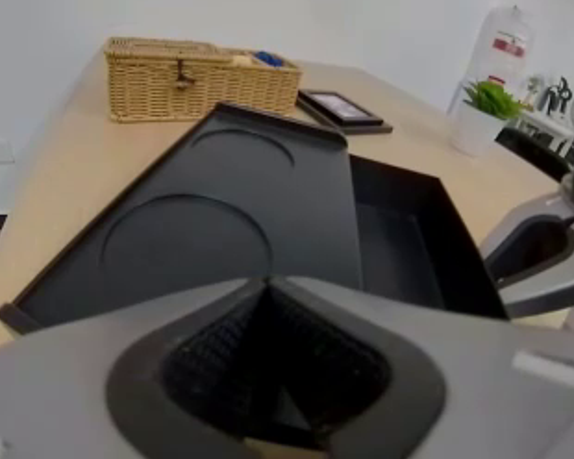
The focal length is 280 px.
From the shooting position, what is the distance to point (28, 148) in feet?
2.281

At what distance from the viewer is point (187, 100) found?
34.1 cm

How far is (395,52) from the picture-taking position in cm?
102.2

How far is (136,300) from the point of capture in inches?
4.26

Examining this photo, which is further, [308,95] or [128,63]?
[308,95]

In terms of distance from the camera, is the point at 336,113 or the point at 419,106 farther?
the point at 419,106

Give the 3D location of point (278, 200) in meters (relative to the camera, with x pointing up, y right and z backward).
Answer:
(0.018, -0.005, -0.179)

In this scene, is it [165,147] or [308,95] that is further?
[308,95]

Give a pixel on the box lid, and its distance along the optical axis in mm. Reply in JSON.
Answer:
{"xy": [213, 202], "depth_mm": 162}

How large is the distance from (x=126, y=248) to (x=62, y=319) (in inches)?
1.68

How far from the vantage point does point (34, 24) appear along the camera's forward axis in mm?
439

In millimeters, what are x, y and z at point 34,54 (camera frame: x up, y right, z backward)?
(452, -732, -498)

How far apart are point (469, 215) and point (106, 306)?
41.5 centimetres

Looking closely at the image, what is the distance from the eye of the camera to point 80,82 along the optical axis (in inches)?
15.34

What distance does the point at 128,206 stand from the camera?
0.460 feet

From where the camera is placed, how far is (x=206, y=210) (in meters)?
0.156

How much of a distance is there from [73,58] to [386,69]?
48.20 inches

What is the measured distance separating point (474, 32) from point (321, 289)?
1799 millimetres
